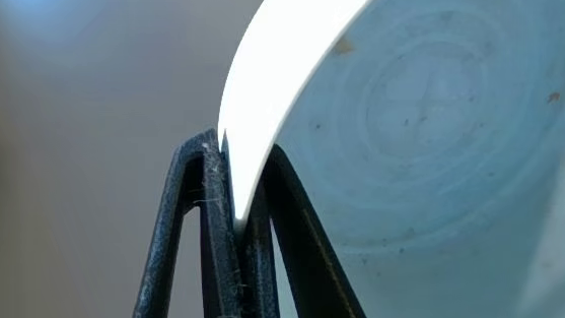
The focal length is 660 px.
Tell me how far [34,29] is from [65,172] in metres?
0.137

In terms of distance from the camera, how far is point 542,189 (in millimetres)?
192

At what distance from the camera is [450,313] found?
0.624ft

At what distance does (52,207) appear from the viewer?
36.9cm

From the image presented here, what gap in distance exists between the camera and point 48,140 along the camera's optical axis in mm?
401

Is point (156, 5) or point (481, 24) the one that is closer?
point (481, 24)

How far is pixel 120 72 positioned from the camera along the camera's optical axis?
453 millimetres

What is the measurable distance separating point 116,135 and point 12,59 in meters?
0.101

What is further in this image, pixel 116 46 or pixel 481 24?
pixel 116 46

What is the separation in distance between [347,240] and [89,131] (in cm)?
26.7

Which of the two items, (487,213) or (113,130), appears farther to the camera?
(113,130)

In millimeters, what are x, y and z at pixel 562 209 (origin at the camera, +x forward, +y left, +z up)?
(191, -73, -14)

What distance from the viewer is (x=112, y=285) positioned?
34.5 cm

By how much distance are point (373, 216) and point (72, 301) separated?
20.7 cm

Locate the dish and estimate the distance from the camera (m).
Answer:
[464,117], 0.180 m

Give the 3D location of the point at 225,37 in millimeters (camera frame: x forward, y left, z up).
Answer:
(500, 45, 91)

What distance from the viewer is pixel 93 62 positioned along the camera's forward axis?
45.4 cm

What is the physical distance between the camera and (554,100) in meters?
0.181
